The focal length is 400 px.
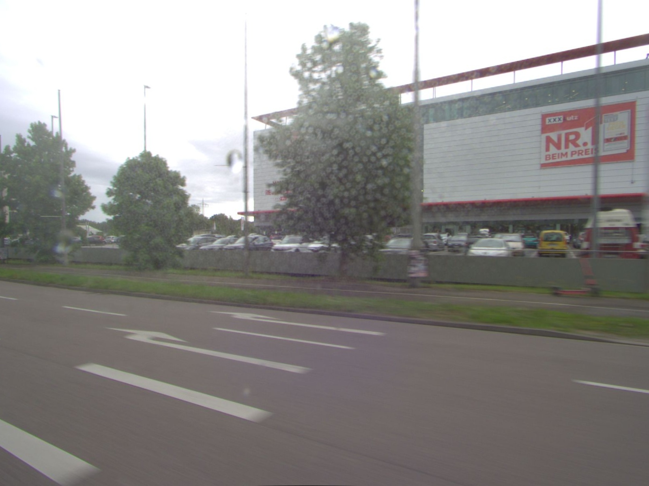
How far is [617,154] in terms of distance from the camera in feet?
196

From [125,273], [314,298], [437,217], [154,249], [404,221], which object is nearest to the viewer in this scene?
[314,298]

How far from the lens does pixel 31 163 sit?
92.9 ft

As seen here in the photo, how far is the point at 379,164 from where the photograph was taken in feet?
49.7

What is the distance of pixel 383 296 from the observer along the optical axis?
38.3ft

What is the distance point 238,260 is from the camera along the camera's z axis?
26.8 m

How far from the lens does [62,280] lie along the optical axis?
1659 cm

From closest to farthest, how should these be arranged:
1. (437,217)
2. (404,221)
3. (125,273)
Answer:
(404,221) → (125,273) → (437,217)

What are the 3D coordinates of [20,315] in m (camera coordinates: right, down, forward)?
(-7.01, 1.62, 8.83)

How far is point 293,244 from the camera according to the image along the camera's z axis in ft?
87.2

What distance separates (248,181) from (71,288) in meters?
8.39

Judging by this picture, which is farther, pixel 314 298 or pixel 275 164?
pixel 275 164

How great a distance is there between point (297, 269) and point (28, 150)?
71.4ft

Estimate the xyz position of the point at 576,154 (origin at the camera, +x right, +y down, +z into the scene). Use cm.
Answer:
(3775, -1279, 6207)

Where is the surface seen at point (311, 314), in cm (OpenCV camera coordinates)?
(-33, 167, 966)

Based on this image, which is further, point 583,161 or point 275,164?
point 583,161

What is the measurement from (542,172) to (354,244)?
58.2 m

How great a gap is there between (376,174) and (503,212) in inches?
2273

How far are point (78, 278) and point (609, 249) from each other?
898 inches

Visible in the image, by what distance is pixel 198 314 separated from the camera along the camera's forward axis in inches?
370

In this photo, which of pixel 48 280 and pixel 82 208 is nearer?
pixel 48 280

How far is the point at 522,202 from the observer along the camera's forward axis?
61270 millimetres

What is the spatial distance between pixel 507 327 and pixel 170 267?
19529 millimetres
